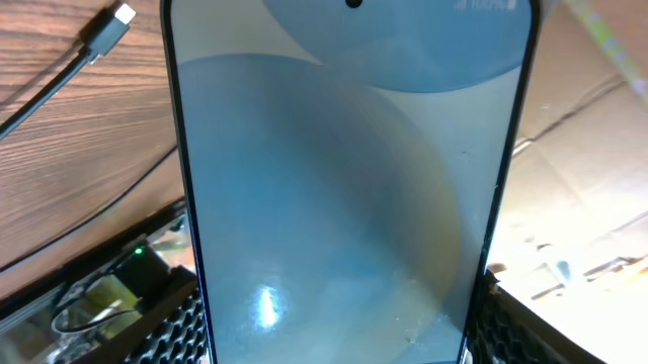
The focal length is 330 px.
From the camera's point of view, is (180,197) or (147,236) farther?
(180,197)

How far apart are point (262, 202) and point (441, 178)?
0.043 meters

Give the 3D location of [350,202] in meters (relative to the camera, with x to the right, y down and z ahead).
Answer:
(0.006, 0.005, 0.081)

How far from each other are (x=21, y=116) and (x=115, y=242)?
368 millimetres

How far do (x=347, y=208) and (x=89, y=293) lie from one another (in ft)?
1.703

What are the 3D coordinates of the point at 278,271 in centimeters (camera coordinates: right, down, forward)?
(-1.2, 2.3, 8.6)

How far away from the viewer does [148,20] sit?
0.182 metres

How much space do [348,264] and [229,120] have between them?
0.152ft

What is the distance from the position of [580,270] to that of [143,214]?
1.071m

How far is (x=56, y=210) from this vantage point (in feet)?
0.923

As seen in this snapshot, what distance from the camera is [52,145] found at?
206mm

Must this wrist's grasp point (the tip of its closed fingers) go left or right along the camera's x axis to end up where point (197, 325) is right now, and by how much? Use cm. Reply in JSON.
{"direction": "left", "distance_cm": 3.4}

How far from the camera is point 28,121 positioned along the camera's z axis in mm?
176

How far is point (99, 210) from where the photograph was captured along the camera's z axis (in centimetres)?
35.8

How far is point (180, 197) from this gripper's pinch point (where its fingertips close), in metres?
0.568

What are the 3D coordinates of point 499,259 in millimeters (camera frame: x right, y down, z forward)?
(503, 221, 943)

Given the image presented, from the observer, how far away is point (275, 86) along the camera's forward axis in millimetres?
73

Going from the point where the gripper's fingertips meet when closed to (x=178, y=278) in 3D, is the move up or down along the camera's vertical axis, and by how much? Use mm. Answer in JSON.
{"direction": "down", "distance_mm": 108}

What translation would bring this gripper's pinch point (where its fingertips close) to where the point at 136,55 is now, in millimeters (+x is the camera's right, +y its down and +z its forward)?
(-113, -111, 102)

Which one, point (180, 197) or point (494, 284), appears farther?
point (180, 197)

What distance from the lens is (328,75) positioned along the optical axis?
72 millimetres

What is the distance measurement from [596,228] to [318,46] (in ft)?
3.475

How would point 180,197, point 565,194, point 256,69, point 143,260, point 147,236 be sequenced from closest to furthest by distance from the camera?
point 256,69
point 143,260
point 147,236
point 180,197
point 565,194

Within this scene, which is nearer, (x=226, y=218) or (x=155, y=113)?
(x=226, y=218)

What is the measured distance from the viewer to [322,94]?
2.88 inches

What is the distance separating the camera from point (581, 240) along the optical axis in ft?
2.834

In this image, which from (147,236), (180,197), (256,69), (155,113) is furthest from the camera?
(180,197)
